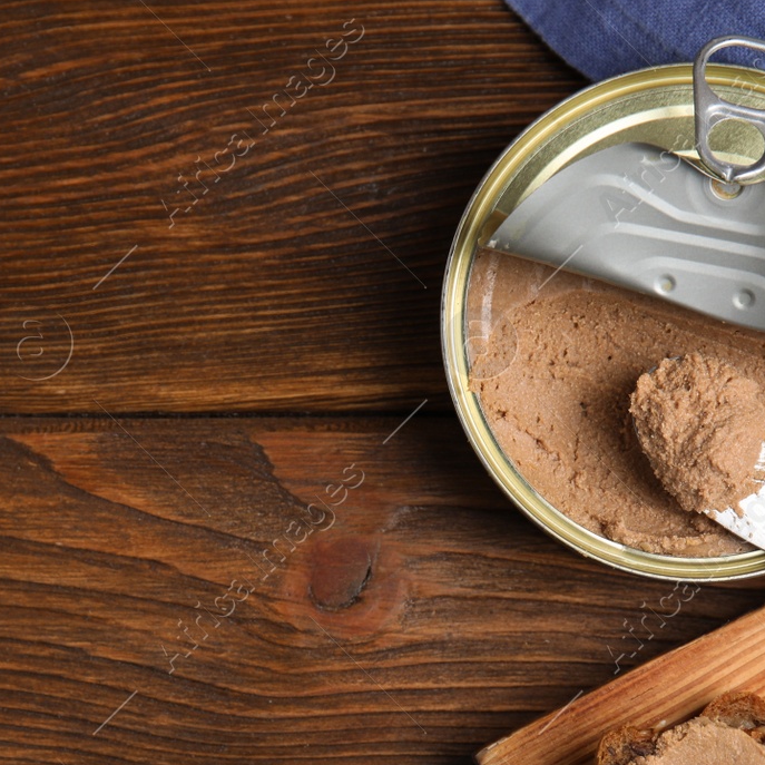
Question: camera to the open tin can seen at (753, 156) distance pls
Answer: I'd say 258 millimetres.

